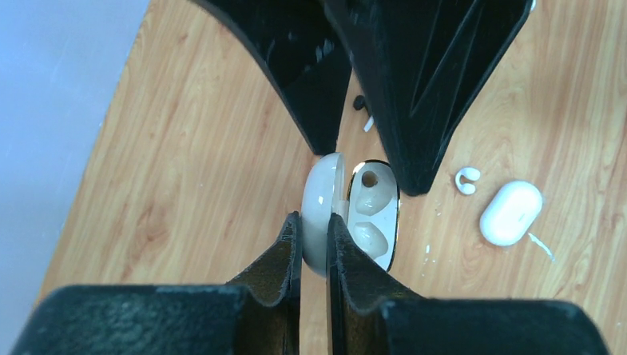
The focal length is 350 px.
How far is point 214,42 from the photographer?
1.609 ft

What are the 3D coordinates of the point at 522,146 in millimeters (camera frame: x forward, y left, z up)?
(349, -215, 32)

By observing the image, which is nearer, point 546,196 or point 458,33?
point 458,33

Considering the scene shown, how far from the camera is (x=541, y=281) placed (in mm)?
323

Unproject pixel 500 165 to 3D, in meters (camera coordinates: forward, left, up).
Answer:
(0.352, -0.193, 0.012)

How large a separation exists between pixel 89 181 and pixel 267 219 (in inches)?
11.57

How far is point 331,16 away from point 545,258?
335 millimetres

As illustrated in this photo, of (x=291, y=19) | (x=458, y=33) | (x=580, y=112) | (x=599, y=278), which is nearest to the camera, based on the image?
(x=458, y=33)

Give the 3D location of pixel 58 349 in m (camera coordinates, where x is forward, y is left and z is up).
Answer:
(0.031, 0.023, -0.016)

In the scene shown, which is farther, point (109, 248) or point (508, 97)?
point (109, 248)

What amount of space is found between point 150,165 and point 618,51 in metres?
0.563

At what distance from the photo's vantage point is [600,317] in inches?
11.98

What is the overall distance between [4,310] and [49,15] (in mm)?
392

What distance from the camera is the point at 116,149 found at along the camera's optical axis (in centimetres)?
50.5

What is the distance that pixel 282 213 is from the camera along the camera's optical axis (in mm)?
413

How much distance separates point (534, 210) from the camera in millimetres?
316

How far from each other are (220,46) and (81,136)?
241 mm

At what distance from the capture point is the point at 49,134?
463 millimetres

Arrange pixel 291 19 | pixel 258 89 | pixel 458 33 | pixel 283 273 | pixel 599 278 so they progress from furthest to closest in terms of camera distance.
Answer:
1. pixel 258 89
2. pixel 599 278
3. pixel 291 19
4. pixel 458 33
5. pixel 283 273

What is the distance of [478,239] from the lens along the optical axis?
13.60 inches

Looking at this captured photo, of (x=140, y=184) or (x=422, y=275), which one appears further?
(x=140, y=184)

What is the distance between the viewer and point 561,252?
322 millimetres

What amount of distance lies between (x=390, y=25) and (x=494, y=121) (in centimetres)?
31.1
